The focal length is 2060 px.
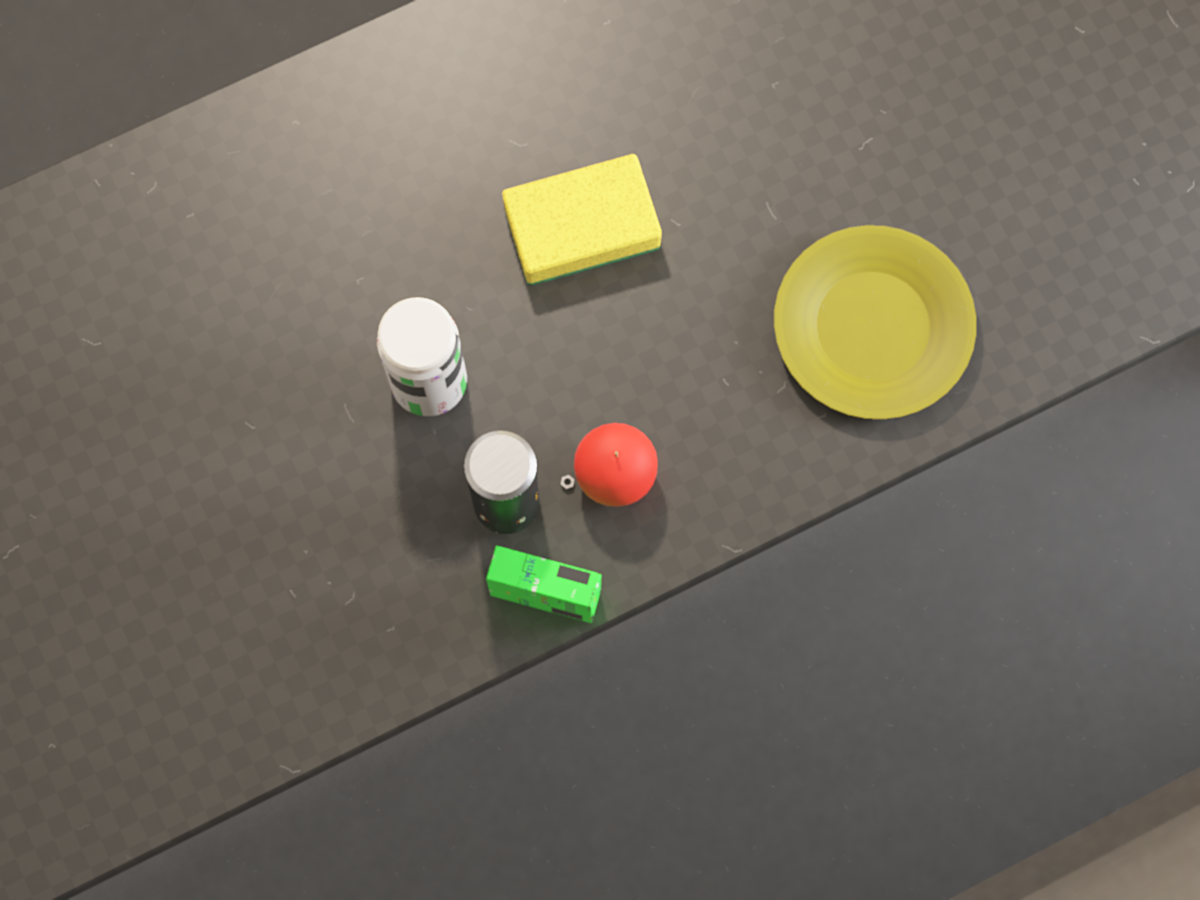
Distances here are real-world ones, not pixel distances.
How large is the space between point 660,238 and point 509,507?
281mm

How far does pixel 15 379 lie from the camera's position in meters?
1.68

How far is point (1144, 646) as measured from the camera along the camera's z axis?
2.58 m

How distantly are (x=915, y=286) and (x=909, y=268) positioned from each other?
16 millimetres

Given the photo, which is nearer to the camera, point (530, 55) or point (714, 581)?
point (530, 55)

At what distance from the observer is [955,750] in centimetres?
255.1

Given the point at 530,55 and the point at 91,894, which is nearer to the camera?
the point at 530,55

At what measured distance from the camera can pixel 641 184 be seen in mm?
1688

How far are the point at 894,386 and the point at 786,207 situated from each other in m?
0.18

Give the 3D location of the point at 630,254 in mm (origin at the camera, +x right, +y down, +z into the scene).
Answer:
(25, -161, 1701)

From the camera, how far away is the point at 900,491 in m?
2.63

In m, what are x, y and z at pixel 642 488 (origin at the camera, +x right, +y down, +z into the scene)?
(0.033, 0.030, 1.619)

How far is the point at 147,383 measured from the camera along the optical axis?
168.1 centimetres

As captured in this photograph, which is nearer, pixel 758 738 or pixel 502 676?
pixel 502 676

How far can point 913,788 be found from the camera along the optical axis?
8.331ft

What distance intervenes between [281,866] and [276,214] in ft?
3.50

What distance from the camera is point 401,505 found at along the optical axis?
65.28 inches
